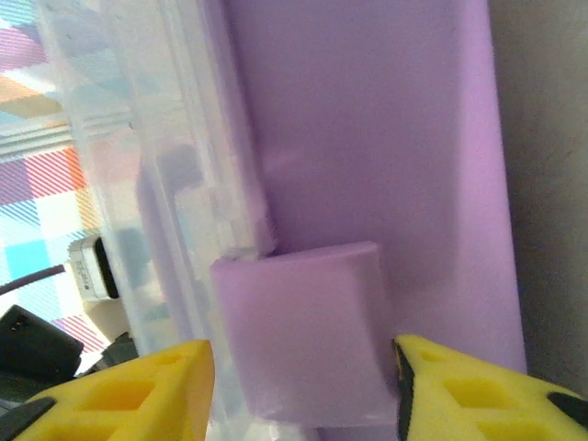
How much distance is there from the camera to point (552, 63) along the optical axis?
0.11m

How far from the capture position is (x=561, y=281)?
12.1 cm

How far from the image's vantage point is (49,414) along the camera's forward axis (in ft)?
0.19

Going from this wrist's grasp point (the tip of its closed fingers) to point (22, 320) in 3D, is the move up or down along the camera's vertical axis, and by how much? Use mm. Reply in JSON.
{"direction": "down", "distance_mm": 30}

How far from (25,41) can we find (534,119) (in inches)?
21.42

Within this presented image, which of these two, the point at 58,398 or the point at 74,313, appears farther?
the point at 74,313

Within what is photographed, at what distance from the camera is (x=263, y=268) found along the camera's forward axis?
0.307 ft

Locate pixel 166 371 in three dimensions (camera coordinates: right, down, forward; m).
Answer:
(-0.025, 0.030, 0.072)

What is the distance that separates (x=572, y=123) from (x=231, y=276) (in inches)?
4.21

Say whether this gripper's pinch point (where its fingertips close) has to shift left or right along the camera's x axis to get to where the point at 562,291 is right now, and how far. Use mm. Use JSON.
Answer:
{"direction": "right", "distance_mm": 92}

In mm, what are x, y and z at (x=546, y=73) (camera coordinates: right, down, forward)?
(79, -45, 110)

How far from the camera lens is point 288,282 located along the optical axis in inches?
3.63

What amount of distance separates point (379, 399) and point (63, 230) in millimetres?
800

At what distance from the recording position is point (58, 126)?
2.220ft

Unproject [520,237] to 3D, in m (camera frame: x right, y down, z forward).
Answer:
(0.089, 0.006, 0.138)

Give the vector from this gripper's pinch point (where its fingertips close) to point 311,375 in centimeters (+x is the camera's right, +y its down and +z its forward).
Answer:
(0.4, 0.5, 0.1)

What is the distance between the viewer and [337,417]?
9.3 centimetres

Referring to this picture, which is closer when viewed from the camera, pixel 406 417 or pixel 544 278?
pixel 406 417

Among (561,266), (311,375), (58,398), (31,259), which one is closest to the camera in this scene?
(58,398)

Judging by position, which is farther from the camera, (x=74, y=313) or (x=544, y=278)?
(x=74, y=313)

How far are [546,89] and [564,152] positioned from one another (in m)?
0.02

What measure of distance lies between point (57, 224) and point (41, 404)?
782mm

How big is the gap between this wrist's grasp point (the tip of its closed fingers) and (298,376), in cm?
0.6

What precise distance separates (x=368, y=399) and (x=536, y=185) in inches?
3.68

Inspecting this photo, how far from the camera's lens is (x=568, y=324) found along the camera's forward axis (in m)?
0.12

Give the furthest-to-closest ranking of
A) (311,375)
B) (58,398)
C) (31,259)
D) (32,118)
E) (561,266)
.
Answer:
1. (31,259)
2. (32,118)
3. (561,266)
4. (311,375)
5. (58,398)

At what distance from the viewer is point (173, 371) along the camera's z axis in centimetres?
7.2
